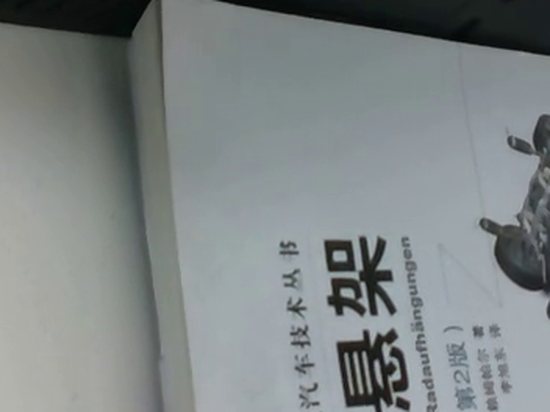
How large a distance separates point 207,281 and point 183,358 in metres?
0.02

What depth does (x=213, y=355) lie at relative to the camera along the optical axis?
0.26 metres

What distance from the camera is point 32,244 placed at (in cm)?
27.7

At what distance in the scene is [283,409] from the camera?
0.27 m

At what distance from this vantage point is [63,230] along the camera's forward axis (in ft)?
0.93

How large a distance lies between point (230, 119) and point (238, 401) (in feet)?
0.28

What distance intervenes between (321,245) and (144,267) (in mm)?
55

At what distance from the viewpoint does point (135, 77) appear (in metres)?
0.30

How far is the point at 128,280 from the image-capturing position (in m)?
0.28

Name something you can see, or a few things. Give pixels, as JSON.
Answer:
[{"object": "cover", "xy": [414, 248]}]

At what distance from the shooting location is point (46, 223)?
281 mm

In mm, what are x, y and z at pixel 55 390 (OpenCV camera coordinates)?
(-61, 52, 263)

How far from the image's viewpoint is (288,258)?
0.924 ft

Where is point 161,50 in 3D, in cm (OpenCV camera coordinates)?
(-3.4, -4.6, 28.3)

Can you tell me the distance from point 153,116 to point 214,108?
18 millimetres
